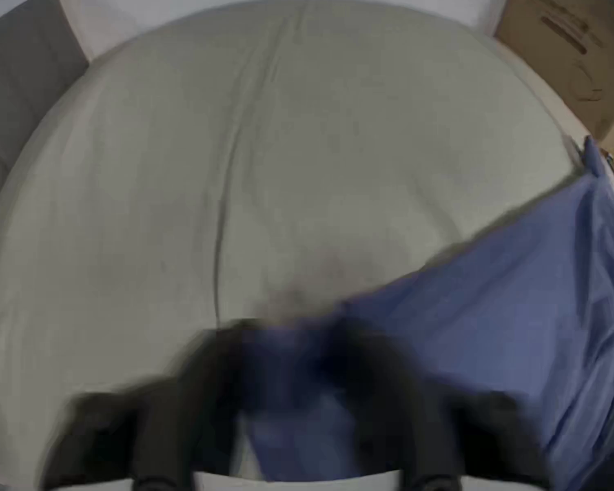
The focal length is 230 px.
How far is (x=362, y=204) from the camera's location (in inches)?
5.17

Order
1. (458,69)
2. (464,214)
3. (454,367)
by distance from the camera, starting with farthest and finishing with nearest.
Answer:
(458,69), (464,214), (454,367)

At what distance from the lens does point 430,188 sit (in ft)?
0.447

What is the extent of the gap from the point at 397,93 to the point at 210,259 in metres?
0.209

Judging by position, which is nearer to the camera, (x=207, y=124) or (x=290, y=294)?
(x=290, y=294)

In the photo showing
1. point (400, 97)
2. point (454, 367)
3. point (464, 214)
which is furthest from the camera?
point (400, 97)

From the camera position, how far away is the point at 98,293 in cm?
10.8

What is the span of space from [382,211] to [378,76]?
16.3cm

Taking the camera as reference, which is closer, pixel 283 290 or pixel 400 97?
pixel 283 290

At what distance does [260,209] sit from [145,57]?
424mm

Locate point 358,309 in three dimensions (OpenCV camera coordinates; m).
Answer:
(0.026, 0.032, 0.111)

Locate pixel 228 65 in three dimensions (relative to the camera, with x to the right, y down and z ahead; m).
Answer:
(-0.087, -0.203, 0.199)

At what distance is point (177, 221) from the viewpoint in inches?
5.00

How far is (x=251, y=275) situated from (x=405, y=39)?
39.6 cm

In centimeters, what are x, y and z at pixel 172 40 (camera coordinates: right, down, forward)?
(-25.4, -39.0, 27.2)

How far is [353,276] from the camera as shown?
117 millimetres

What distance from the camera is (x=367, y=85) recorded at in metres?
0.178

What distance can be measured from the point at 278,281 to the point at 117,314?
0.333 feet

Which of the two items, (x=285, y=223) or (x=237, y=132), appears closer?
(x=285, y=223)

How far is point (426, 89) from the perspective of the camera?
0.181 metres

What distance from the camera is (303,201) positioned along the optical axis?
0.132m

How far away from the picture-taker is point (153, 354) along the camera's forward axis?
0.099 metres

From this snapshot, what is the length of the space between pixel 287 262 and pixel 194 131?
0.435ft
